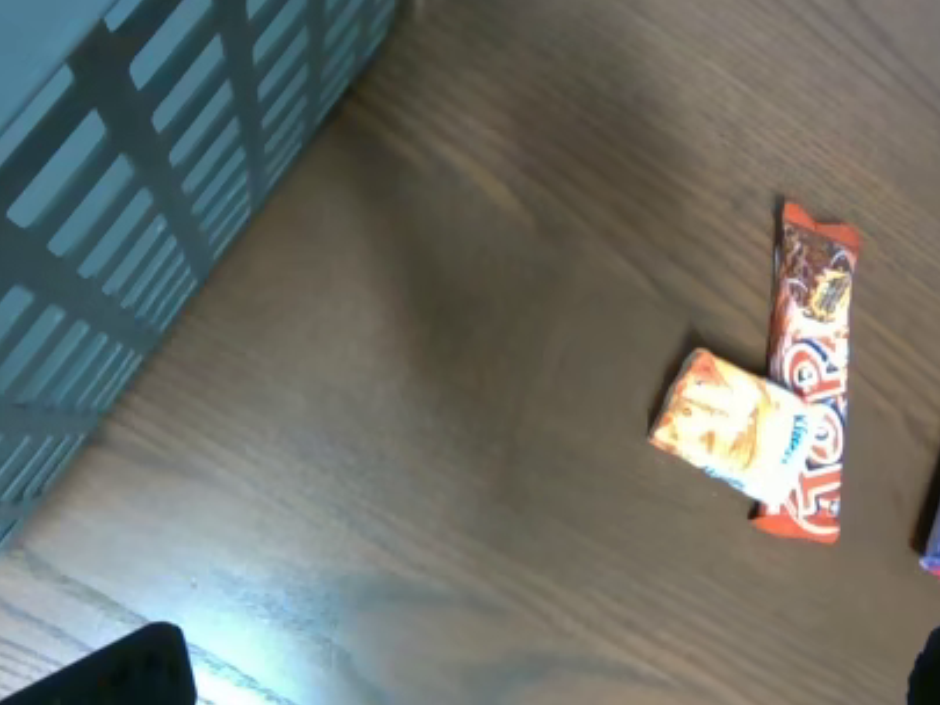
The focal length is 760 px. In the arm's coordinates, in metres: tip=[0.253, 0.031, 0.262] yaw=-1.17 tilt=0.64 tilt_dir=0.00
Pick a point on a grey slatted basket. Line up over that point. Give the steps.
Grey slatted basket: pixel (49, 267)
Spot straight below the gripper: (385, 543)
Offset right in the picture ≈ -0.095 m
Offset up in the picture ≈ 0.075 m
Picture right, in the arm's axes = (cos(yaw), sin(yaw)) = (cos(-1.17), sin(-1.17)) = (0.390, -0.921)
Picture up, in the arm's axes = (-sin(yaw), cos(yaw)) = (0.921, 0.390)
Move = offset right * picture right + offset up * picture up = -0.095 * (0.390, -0.921) + 0.075 * (0.921, 0.390) = (0.032, 0.117) m
New position = tip + move = (0.253, 0.031) + (0.032, 0.117) = (0.285, 0.148) m
Distance to move = sqrt(0.032^2 + 0.117^2) = 0.121 m
Already lined up (within 0.02 m)? 0.121 >= 0.02, so no
